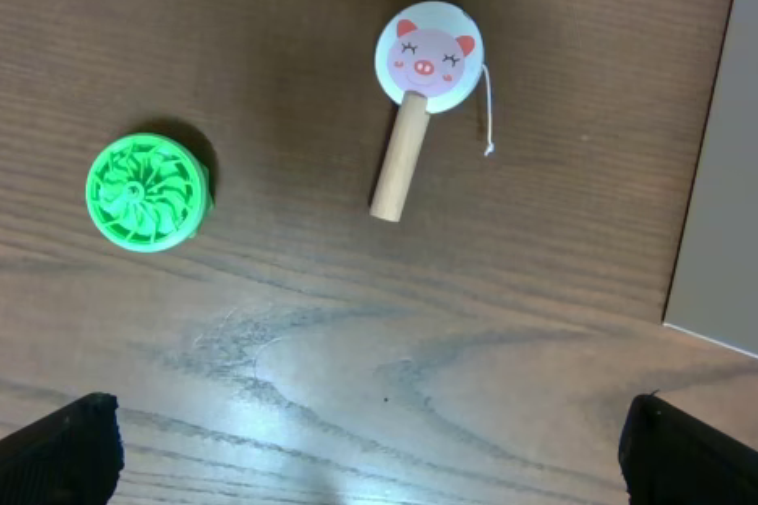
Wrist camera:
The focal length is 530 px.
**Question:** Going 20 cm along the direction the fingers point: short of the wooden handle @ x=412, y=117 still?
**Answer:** No

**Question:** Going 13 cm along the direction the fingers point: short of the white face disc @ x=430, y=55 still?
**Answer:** Yes

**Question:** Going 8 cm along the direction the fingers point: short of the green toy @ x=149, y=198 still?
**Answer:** Yes

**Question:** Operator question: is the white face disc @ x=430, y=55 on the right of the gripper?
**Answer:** Yes

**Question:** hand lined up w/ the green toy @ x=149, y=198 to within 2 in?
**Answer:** No

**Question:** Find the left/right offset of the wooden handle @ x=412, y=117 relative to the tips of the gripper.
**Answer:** 0.9 in to the right

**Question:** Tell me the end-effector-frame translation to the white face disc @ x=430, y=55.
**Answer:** 1.2 in to the right, 1.6 in up, 7.0 in forward

